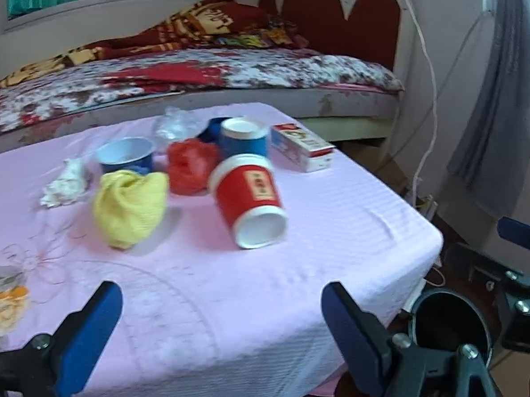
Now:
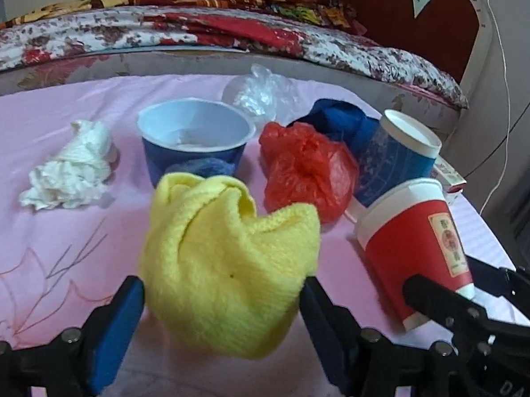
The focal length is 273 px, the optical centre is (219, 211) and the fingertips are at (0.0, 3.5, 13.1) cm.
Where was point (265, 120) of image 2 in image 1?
[173, 141]
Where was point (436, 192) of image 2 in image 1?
[254, 159]
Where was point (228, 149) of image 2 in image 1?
[139, 159]
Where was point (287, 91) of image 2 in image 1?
[191, 119]
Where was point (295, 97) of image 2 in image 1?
[198, 122]
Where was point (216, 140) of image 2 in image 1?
[136, 156]
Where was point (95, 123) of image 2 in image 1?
[76, 159]
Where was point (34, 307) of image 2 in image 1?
[49, 246]
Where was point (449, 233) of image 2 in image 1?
[259, 180]
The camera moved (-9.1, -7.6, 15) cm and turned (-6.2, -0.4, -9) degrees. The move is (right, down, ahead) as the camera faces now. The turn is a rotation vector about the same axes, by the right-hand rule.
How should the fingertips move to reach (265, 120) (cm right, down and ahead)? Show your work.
In image 1: (173, 141)
Lens distortion: small
Corrected for the turn = (173, 141) rotated by (6.2, 0.4, 9) degrees = (188, 102)
Shift in x = 188 − 265 = -77 px
Pixels from centre = 188 − 219 = -31 px
Depth = (focal length × move right − pixels from centre × move ahead) ÷ shift = (273 × (-9.1) − (-31) × 15) ÷ (-77) = (-2484.3 − (-465)) ÷ (-77) = -2019.3 ÷ (-77) = 26.2 cm
Right of the camera ≈ 4.6 cm
Down from the camera ≈ -9.2 cm
Offset = (right, down, depth) − fingertips = (4.6, -9.2, 26.2) − (0.0, 3.5, 13.1) = (4.6, -12.7, 13.1) cm
Would closing now pinch that exact spot? no
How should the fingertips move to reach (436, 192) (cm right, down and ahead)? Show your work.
In image 1: (254, 159)
Lens distortion: too large to triangulate
Depth by eye ≈ 13.1 cm
Right of the camera ≈ 13.7 cm
Down from the camera ≈ -1.2 cm
Offset = (right, down, depth) − fingertips = (13.7, -1.2, 13.1) − (0.0, 3.5, 13.1) = (13.7, -4.7, 0.0) cm
Would closing now pinch that exact spot? no
